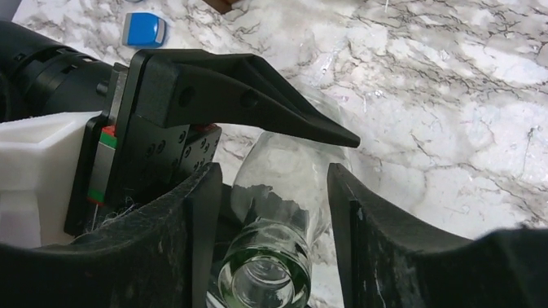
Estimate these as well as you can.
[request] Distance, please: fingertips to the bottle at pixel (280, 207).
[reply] 21 millimetres
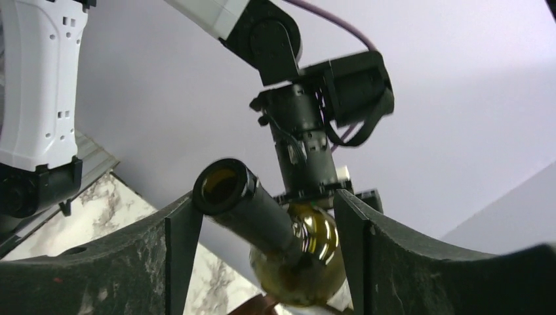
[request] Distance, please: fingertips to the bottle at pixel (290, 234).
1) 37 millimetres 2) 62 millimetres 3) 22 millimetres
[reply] 1) 37 millimetres
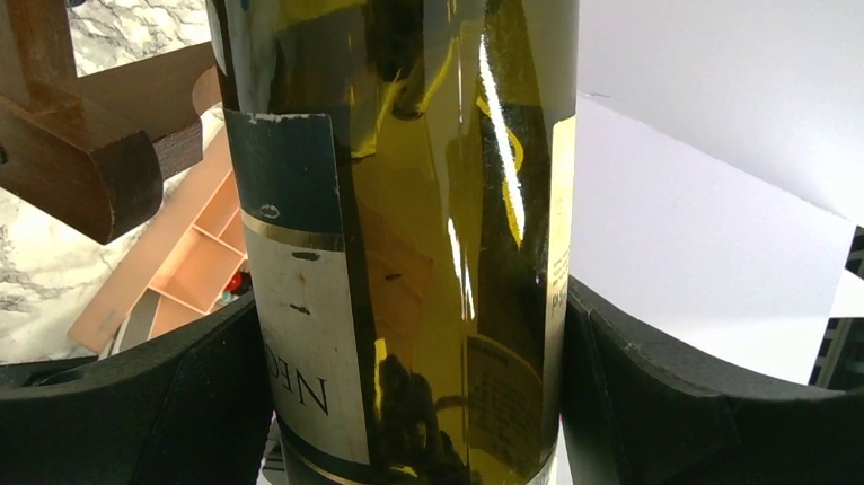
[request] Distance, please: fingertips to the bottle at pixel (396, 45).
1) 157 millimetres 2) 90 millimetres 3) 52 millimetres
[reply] 2) 90 millimetres
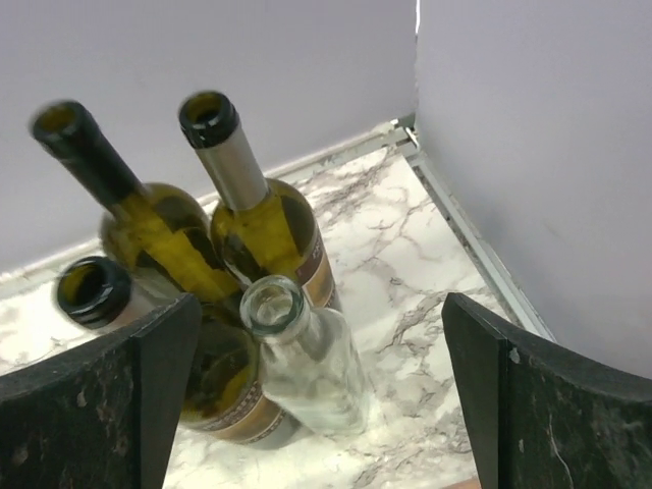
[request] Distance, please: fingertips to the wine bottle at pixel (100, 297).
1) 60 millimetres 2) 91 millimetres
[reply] 2) 91 millimetres
